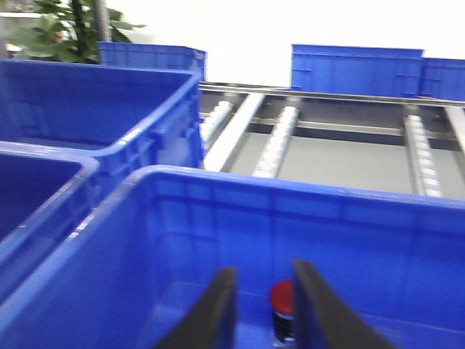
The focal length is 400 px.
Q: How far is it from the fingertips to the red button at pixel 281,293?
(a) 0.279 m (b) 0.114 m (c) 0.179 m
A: (a) 0.279 m
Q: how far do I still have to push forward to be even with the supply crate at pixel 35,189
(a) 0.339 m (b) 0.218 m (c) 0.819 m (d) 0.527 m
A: (a) 0.339 m
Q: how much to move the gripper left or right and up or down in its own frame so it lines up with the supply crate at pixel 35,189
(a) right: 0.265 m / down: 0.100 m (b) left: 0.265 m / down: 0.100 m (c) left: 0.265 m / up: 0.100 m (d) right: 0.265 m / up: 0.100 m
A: (b) left: 0.265 m / down: 0.100 m
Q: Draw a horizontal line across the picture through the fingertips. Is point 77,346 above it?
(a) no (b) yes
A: (a) no
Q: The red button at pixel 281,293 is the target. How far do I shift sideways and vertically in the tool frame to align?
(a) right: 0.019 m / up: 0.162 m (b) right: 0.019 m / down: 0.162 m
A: (b) right: 0.019 m / down: 0.162 m
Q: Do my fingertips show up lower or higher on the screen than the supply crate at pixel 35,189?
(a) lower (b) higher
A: (a) lower
